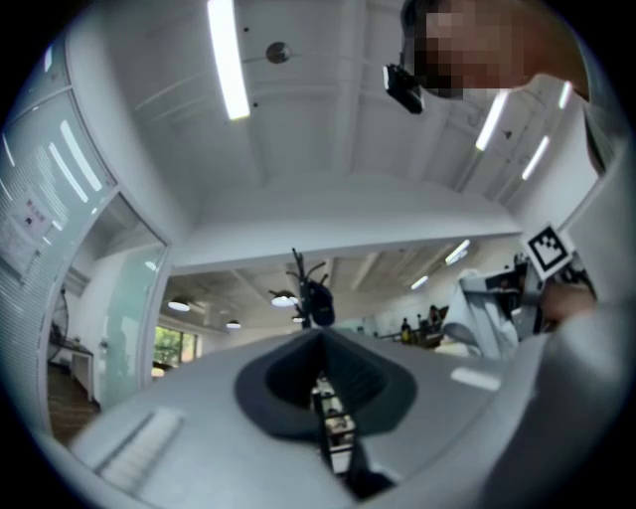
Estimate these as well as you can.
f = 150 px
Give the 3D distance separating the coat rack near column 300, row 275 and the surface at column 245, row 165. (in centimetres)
209.4 cm
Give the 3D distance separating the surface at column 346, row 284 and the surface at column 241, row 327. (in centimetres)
476.5 cm
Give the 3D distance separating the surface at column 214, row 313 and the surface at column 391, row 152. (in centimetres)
597.2 cm
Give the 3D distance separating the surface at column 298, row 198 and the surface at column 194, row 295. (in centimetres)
460.2 cm
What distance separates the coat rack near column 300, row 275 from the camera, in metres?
0.863 m
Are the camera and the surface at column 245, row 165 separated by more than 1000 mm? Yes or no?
yes
